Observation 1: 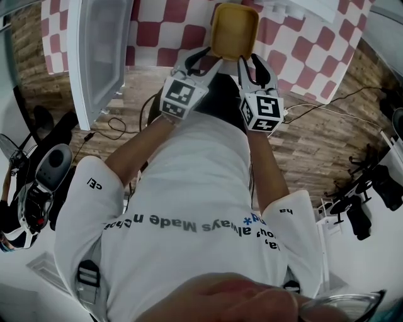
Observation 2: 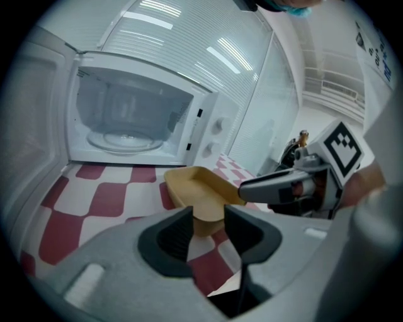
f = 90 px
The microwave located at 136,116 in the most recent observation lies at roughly 357 millimeters from the camera.
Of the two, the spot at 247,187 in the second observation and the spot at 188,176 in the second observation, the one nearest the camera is the spot at 247,187 in the second observation.
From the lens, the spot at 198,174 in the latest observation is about 259 millimeters away.
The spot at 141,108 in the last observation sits 357 millimeters from the camera.
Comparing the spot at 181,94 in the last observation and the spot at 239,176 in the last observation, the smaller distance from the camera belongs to the spot at 181,94 in the last observation.
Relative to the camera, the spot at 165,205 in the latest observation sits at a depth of 171 millimeters.
